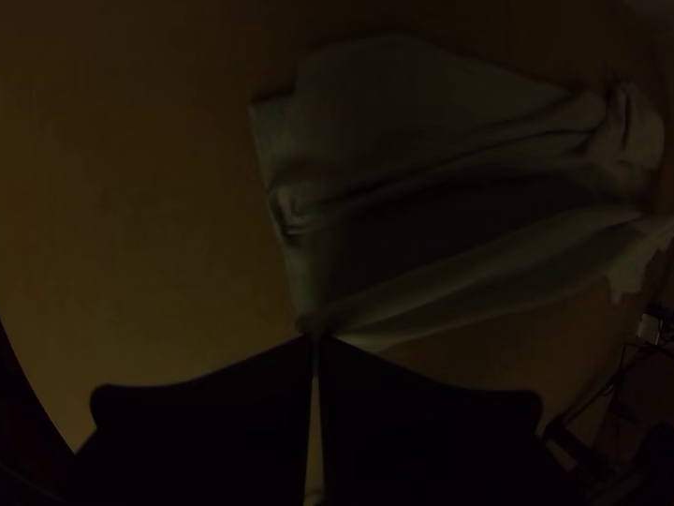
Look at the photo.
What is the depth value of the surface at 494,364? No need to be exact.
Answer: approximately 30 cm
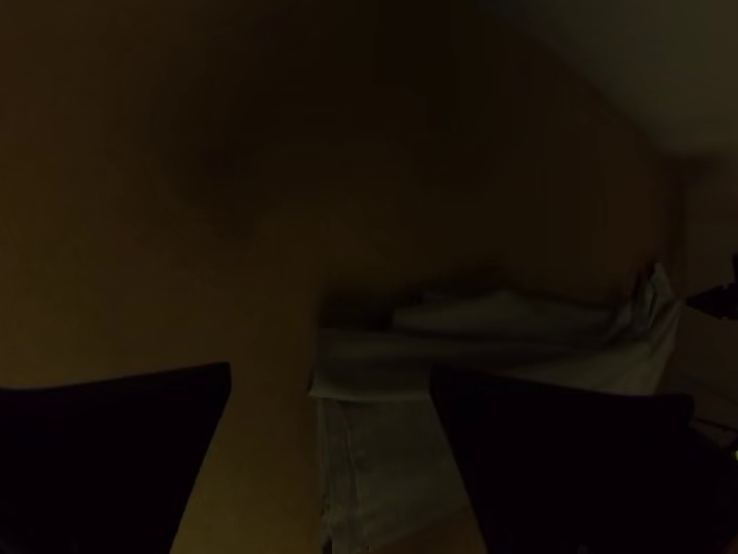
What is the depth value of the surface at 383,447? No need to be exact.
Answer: approximately 20 cm
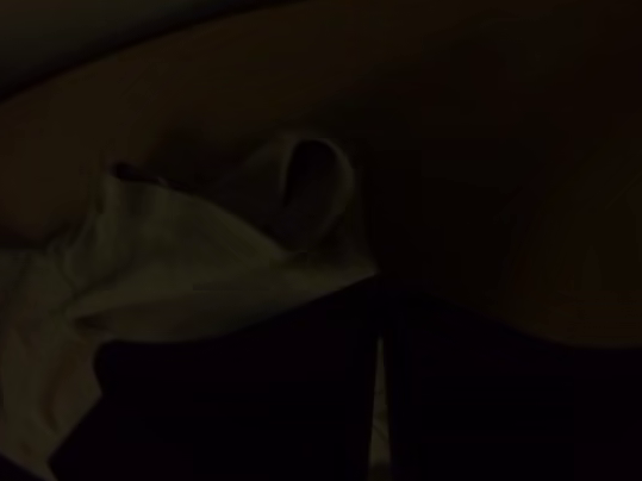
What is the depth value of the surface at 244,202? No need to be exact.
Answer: approximately 15 cm
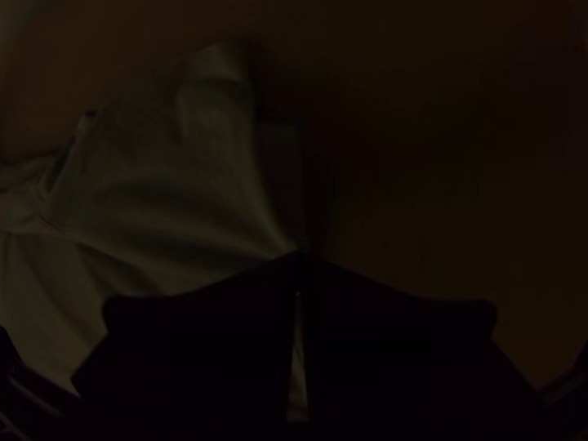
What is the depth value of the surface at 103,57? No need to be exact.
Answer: approximately 19 cm
